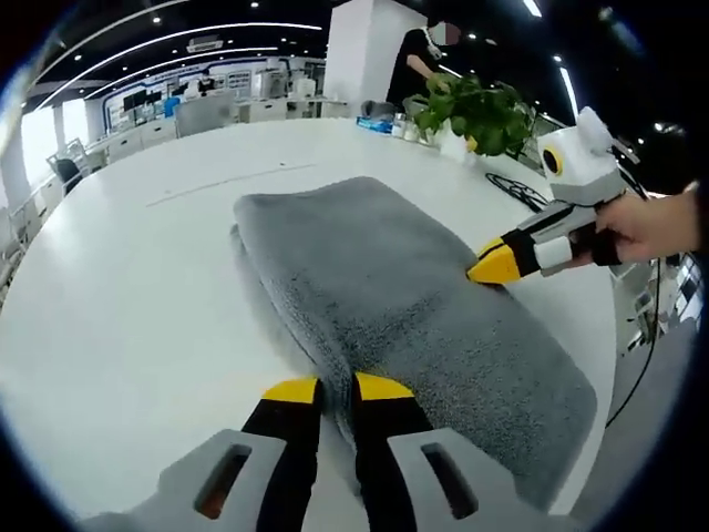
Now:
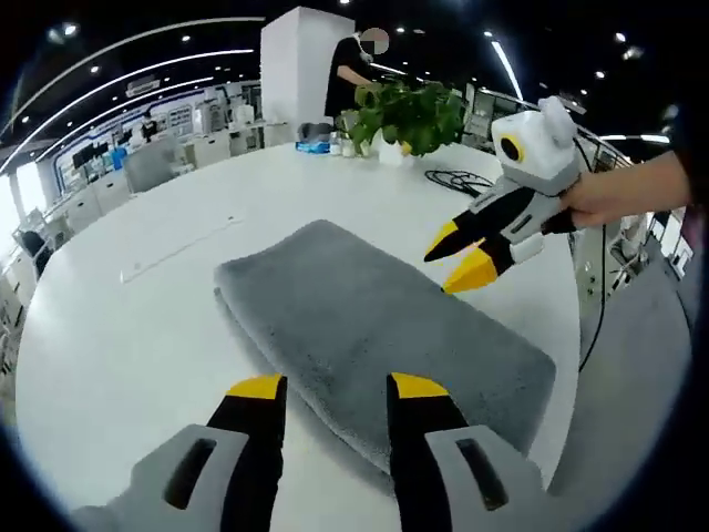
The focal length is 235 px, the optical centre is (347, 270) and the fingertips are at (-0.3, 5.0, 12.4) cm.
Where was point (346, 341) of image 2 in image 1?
[379, 313]
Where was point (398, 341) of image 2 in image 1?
[442, 329]
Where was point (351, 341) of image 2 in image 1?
[386, 315]
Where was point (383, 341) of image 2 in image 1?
[425, 326]
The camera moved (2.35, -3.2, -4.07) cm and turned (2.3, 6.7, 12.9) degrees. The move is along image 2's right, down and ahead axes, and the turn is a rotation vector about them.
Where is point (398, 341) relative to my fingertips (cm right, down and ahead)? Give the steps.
Same point in image 1: (442, 329)
Lens distortion: too large to triangulate
Depth ≈ 19.5 cm
Right of the camera ≈ 4.5 cm
Down from the camera ≈ 6.2 cm
Offset = (right, down, depth) - fingertips = (4.5, 6.2, 19.5) - (-0.3, 5.0, 12.4) = (4.8, 1.2, 7.1) cm
Between the fingers? no
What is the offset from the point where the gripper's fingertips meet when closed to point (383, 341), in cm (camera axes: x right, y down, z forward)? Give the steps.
Same point in image 1: (425, 326)
Lens distortion: too large to triangulate
Depth ≈ 19.4 cm
Right of the camera ≈ 3.2 cm
Down from the camera ≈ 6.1 cm
Offset = (right, down, depth) - fingertips = (3.2, 6.1, 19.4) - (-0.3, 5.0, 12.4) = (3.5, 1.1, 7.0) cm
Between the fingers? no
